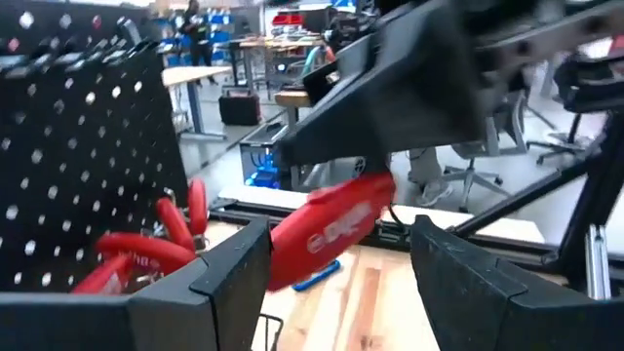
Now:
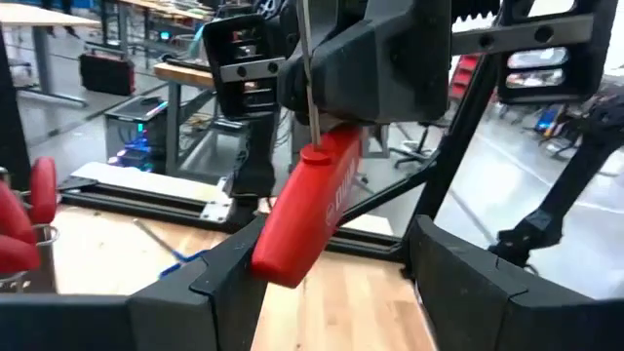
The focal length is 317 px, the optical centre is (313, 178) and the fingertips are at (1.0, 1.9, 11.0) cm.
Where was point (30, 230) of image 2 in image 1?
[190, 240]
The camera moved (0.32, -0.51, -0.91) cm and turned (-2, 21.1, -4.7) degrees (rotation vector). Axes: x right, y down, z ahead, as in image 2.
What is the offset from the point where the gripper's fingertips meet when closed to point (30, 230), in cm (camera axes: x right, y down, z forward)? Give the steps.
Same point in image 1: (190, 240)
Lens distortion: small, but the shift is too small to rely on once the turn is undone
Depth ≈ 20.0 cm
Right of the camera ≈ -18.1 cm
Down from the camera ≈ 3.4 cm
From the fingertips = (right, down, depth) − fingertips = (-18.1, 3.4, 20.0) − (1.0, 1.9, 11.0) = (-19.1, 1.5, 9.0) cm
Would closing now pinch that exact spot? no
